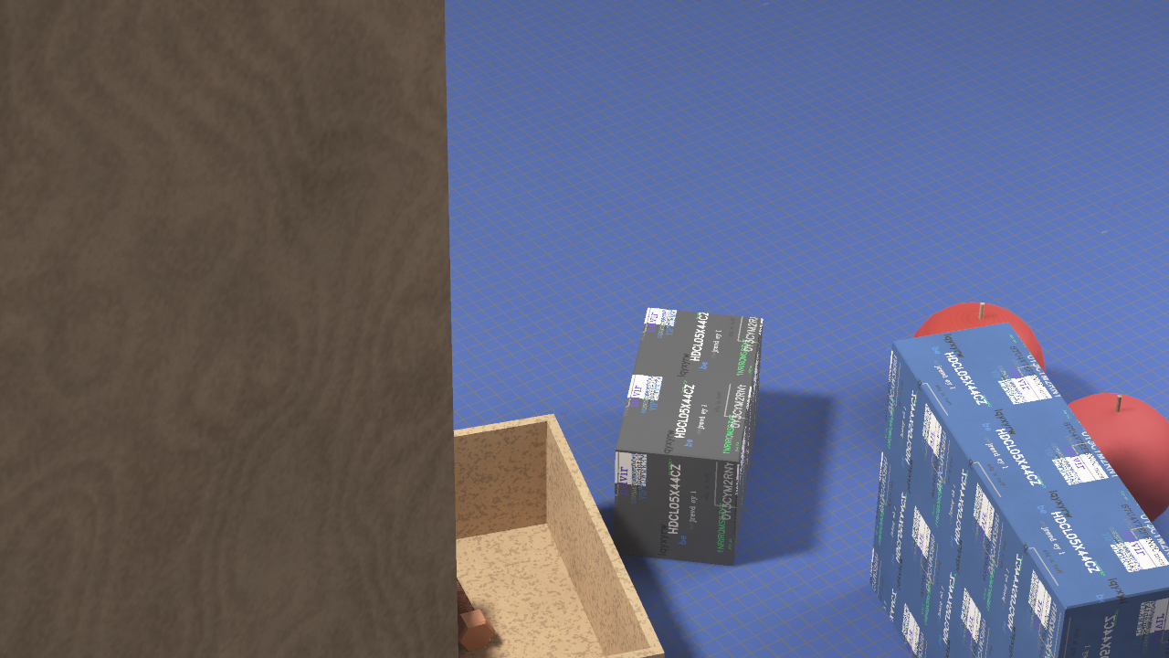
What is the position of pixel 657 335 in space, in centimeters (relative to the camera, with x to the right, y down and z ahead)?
(4.1, 0.4, 155.5)

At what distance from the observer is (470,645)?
1440 mm

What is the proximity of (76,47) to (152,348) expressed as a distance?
0.097m

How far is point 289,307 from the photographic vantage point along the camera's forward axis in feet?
2.467

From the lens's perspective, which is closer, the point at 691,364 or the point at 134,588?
the point at 134,588

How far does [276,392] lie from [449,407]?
3.44 inches

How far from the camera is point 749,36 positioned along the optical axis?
1.988 m

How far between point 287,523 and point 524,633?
675 millimetres

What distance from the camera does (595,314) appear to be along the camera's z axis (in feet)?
5.578

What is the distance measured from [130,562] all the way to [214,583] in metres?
0.040

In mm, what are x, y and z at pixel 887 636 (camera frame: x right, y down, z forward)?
(162, 164, 1461)

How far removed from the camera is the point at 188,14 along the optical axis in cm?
67.4

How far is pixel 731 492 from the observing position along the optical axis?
4.842 feet

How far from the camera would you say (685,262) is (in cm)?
174.8

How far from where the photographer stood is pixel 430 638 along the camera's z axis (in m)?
0.879

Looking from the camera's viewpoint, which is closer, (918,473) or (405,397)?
(405,397)

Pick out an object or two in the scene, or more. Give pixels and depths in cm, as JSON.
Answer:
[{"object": "box", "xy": [688, 437], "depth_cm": 147.9}]

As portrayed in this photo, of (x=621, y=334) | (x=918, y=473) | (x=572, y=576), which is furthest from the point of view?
(x=621, y=334)
